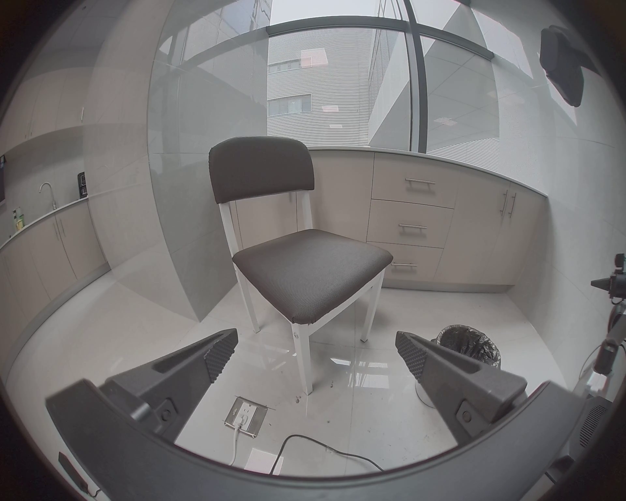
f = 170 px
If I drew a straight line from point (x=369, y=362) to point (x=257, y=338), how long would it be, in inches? roughly 19.7in
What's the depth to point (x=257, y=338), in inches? I'd say 27.2in.
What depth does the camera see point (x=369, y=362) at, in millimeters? Approximately 587mm.
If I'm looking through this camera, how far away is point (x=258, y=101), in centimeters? 98.8cm.
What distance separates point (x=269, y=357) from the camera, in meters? Close to 0.607m.
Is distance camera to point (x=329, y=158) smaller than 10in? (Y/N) N
